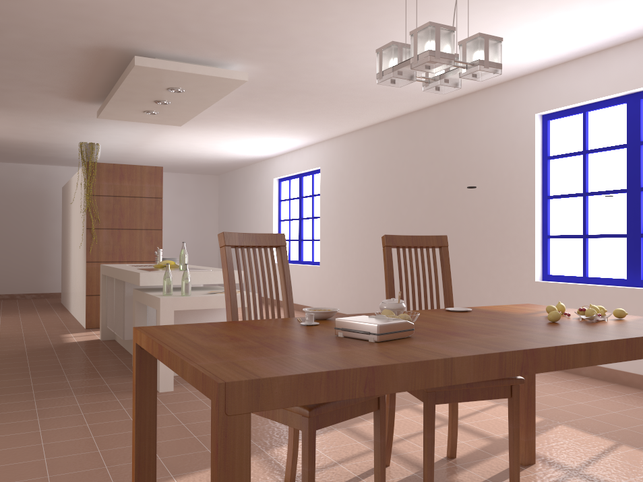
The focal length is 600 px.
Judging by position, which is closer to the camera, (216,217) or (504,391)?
(504,391)

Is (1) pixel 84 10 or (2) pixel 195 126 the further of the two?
(2) pixel 195 126

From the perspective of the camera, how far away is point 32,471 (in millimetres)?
2668

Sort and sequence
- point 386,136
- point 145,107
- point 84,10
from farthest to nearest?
point 386,136, point 145,107, point 84,10

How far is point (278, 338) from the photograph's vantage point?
1742 millimetres

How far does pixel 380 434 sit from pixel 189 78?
3560 millimetres

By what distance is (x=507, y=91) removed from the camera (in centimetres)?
538

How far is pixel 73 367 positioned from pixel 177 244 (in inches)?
298

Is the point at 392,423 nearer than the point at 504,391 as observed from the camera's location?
No

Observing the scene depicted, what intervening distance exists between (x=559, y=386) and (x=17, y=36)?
4619 millimetres

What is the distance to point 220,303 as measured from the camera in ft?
14.1

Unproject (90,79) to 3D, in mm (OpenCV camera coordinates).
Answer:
(-2080, -1455, 5402)

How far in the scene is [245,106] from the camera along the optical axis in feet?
21.0

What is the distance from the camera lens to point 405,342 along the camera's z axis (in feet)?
5.45

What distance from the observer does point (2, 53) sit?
4.67m

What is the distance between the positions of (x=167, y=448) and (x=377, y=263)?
4.59 meters

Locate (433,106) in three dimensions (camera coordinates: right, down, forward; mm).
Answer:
(1185, -1435, 6330)

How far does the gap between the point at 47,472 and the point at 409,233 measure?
4725 millimetres

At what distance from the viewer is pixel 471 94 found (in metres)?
5.80

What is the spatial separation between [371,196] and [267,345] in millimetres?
5882

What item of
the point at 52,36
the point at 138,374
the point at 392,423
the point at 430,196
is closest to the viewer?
the point at 138,374

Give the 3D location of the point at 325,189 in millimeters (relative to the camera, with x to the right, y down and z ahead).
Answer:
(53, -732, 8484)

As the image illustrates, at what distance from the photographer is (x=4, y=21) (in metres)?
3.99
